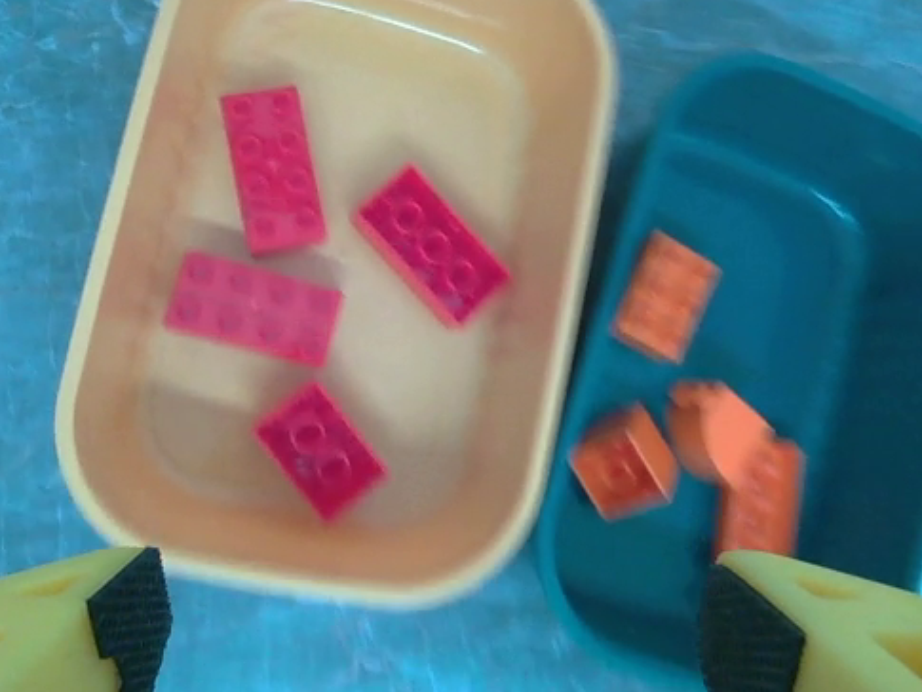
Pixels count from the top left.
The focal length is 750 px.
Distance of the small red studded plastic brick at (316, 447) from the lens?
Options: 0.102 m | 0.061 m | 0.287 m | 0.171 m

0.287 m

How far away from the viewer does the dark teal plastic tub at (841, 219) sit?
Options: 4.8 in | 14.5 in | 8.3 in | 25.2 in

14.5 in

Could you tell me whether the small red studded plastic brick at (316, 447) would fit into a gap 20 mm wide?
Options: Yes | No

No

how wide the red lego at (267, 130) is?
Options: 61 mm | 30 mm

30 mm

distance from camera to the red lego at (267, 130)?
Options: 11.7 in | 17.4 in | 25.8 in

11.7 in

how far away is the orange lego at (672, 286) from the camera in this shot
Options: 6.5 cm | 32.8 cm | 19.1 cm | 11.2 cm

32.8 cm

